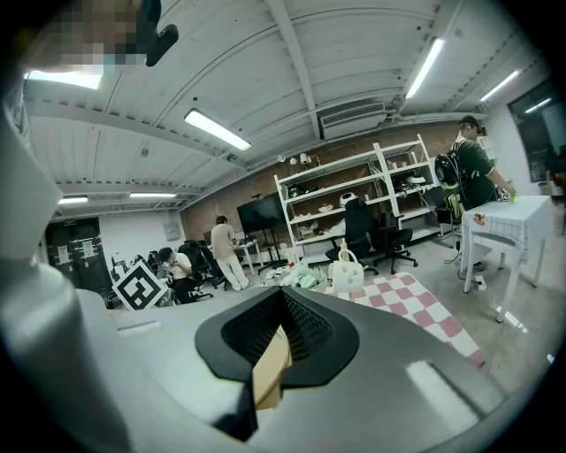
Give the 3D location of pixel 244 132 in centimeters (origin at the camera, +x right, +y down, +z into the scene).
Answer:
(-71.6, -168.4, 216.8)

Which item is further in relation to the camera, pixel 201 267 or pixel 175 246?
pixel 175 246

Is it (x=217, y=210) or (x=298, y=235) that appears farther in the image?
(x=217, y=210)

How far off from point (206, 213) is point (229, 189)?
1.279 meters

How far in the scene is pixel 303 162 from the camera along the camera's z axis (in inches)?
95.22

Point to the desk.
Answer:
(416,296)

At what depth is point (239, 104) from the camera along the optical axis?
149.7 centimetres

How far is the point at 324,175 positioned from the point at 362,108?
154.5cm

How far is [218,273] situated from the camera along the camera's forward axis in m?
2.440

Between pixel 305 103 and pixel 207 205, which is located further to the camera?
pixel 207 205

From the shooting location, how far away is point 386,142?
7.430ft

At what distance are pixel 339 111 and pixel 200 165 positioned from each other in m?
3.139

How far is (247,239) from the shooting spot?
11.084 feet

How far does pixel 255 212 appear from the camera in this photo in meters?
3.019

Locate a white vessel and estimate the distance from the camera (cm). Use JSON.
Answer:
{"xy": [348, 274], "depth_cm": 34.2}

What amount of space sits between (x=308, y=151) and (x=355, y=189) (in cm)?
138.8

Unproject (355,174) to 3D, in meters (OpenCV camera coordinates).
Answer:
(1.561, -1.029, 2.589)

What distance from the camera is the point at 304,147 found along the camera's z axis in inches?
109.98

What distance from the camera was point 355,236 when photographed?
1.816 m
